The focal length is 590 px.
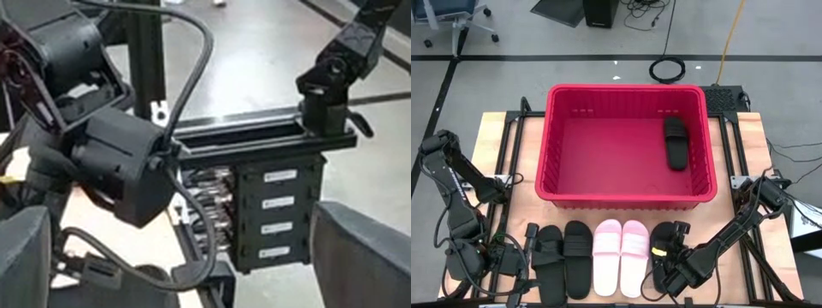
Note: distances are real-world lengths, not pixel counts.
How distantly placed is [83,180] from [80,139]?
0.031 m

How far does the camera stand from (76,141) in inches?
16.65

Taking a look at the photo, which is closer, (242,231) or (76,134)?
(76,134)

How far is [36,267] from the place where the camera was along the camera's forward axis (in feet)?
0.290

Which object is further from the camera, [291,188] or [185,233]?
[291,188]

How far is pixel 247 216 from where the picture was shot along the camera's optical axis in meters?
0.834

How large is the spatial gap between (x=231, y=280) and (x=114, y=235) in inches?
5.65

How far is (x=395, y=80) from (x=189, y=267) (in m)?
2.787

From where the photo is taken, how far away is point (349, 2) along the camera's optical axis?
4403 mm

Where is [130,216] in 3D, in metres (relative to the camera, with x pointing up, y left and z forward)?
(-0.045, 0.055, 0.422)

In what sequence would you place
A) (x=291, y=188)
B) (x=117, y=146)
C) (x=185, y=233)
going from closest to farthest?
(x=117, y=146)
(x=185, y=233)
(x=291, y=188)

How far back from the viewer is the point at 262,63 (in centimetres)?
342.1

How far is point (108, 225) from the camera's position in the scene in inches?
26.77

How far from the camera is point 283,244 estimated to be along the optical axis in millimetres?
868

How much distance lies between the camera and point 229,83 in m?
3.168

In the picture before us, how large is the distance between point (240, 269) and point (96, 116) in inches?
19.91

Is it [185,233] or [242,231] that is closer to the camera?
[185,233]

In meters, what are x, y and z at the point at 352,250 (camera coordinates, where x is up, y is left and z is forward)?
(-0.015, -0.022, 0.094)

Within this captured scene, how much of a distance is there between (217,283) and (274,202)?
25.4 cm

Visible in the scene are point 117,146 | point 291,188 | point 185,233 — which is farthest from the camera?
point 291,188

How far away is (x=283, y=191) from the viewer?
2.717 ft

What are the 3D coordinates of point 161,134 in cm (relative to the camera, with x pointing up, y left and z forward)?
(1.4, 3.3, 42.0)

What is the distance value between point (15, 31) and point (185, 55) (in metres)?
3.113
